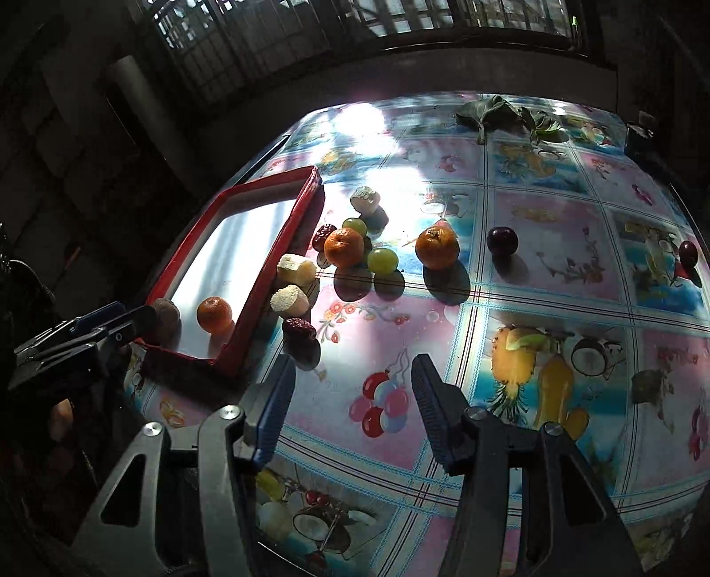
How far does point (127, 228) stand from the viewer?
1.252m

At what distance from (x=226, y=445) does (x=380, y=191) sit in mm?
309

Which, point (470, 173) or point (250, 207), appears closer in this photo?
point (470, 173)

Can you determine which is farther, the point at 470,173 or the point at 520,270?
the point at 470,173

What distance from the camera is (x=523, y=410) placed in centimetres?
13.5

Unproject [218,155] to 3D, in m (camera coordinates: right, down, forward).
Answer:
(-0.971, -0.998, 1.632)

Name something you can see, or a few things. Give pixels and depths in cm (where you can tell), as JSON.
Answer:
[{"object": "colourful fruit-print cloth", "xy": [555, 249], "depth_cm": 19.2}, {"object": "red-rimmed white tray", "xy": [271, 249]}, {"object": "orange", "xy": [214, 314], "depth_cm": 23.2}, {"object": "brown kiwi", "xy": [167, 316], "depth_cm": 26.3}]

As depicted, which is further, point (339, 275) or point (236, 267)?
point (236, 267)

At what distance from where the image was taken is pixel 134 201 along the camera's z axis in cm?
125.3

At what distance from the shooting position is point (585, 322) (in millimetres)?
147

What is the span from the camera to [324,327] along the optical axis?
0.728ft

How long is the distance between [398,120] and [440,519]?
0.576 m

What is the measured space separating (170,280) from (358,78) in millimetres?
1275

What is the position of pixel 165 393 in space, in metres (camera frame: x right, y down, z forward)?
(-0.199, 0.108, 0.228)

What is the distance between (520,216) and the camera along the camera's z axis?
225 millimetres

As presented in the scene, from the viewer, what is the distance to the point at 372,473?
142 millimetres

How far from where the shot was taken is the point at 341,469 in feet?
0.487

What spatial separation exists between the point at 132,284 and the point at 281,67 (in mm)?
1643
